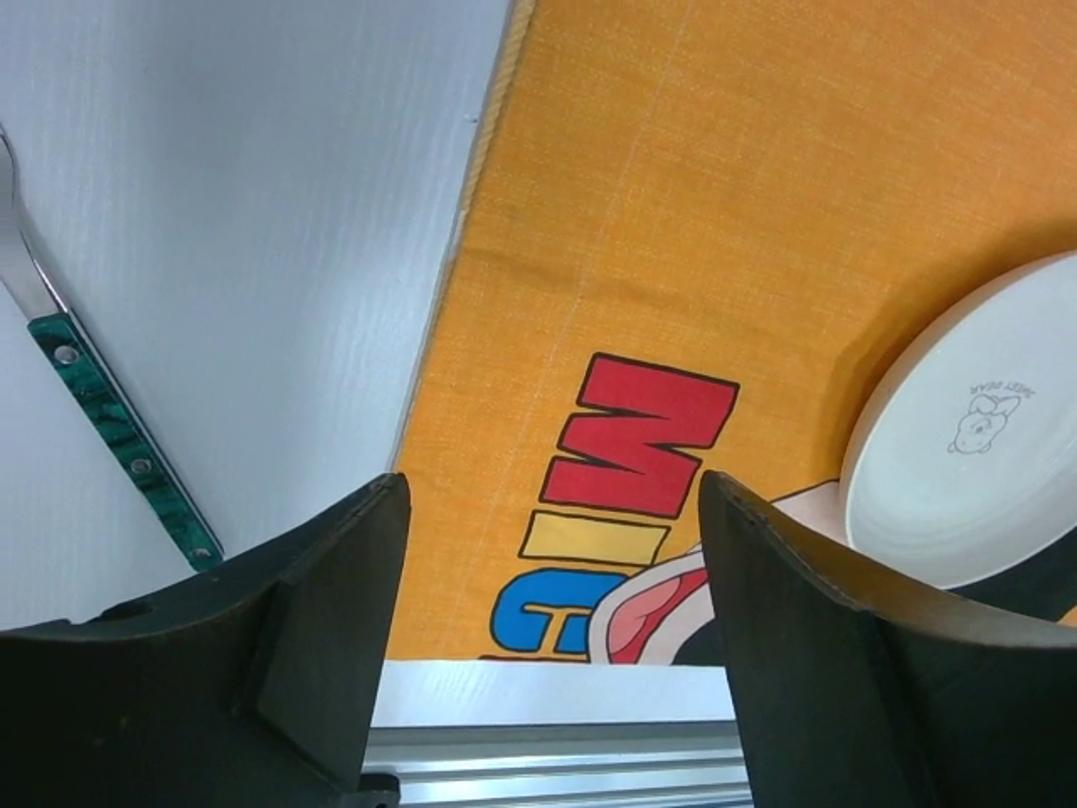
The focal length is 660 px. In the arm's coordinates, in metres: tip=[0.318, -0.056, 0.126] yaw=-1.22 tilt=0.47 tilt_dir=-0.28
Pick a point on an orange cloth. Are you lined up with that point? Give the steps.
Orange cloth: pixel (746, 194)
Spot straight below the gripper: (469, 324)
Offset right in the image ≈ 0.107 m
Offset up in the image ≈ 0.040 m
Image right, in the arm's axes = (cos(yaw), sin(yaw)) = (cos(-1.22), sin(-1.22)) = (0.344, -0.939)
Image up, in the arm's axes = (-sin(yaw), cos(yaw)) = (0.939, 0.344)
Move = offset right · image right + offset up · image up = 0.107 · (0.344, -0.939) + 0.040 · (0.939, 0.344) = (0.074, -0.087) m
Goal = tip + move = (0.318, -0.056) + (0.074, -0.087) = (0.392, -0.143) m
Distance to move = √(0.074² + (-0.087)²) = 0.114 m
Lined up (within 0.02 m)? 0.114 ≥ 0.02, so no
